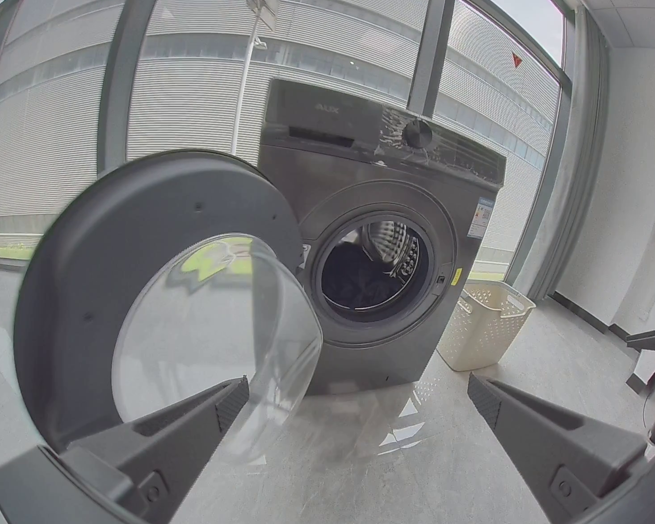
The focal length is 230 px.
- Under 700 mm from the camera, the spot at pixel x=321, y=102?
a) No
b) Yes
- b
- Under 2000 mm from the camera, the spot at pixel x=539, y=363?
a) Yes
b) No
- a
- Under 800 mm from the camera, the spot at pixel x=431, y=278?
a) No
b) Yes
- b
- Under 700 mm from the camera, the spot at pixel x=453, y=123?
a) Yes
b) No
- b
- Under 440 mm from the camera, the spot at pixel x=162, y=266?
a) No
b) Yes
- b
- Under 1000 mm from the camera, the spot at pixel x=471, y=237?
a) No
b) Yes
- b
